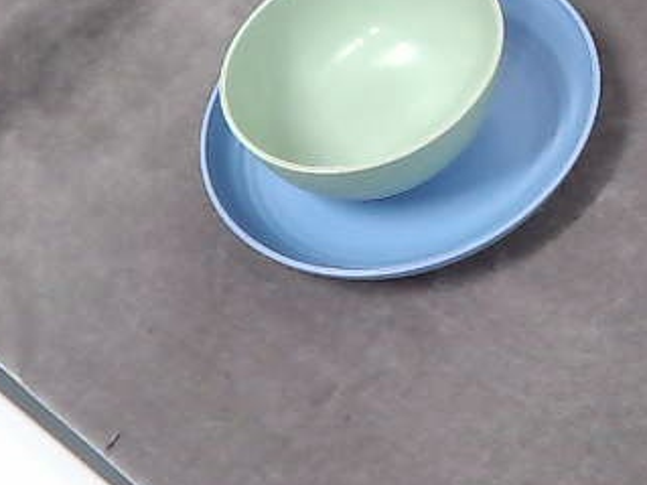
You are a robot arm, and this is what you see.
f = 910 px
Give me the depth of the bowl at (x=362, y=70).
19.3 inches

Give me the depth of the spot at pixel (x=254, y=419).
16.2 inches

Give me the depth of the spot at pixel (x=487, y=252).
16.8 inches

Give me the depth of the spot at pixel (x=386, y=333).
16.4 inches

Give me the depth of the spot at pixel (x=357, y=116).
19.0 inches

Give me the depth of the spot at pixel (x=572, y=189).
16.9 inches

